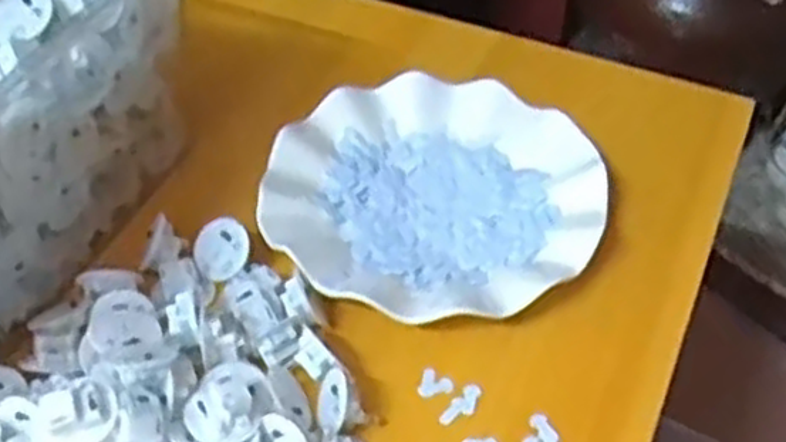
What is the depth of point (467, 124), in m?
0.529
